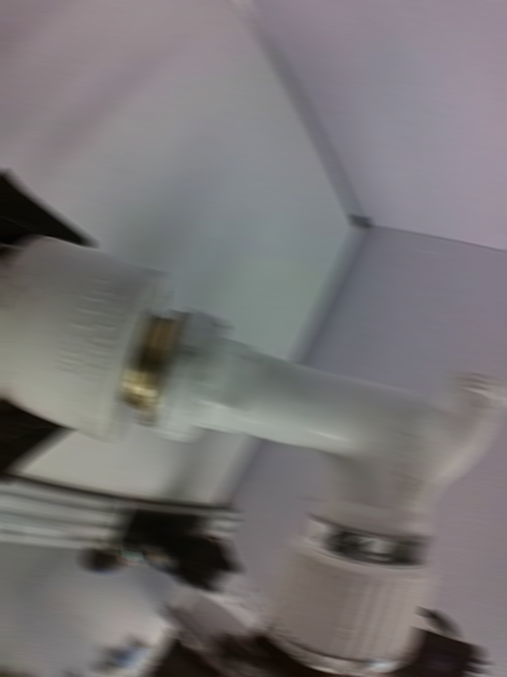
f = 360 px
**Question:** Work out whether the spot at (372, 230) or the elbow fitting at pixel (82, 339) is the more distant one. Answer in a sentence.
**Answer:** My answer is the spot at (372, 230).

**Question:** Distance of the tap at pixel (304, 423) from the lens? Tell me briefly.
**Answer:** 71 millimeters.

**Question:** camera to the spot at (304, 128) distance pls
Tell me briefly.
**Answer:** Around 575 millimeters.

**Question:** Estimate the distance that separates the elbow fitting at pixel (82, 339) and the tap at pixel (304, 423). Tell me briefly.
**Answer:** Around 45 millimeters, point to point.

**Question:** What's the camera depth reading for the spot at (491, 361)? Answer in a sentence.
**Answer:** The camera is 596 millimeters from the spot at (491, 361).

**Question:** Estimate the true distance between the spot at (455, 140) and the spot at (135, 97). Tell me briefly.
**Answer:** approx 509 millimeters

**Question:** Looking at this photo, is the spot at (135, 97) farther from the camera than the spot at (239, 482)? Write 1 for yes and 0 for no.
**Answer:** 0

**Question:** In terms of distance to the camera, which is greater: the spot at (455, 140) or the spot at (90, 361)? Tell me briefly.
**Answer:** Farther: the spot at (455, 140)

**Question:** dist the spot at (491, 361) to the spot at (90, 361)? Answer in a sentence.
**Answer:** That's roughly 724 millimeters.

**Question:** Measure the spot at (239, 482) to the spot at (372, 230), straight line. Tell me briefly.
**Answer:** Best guess: 690 millimeters.

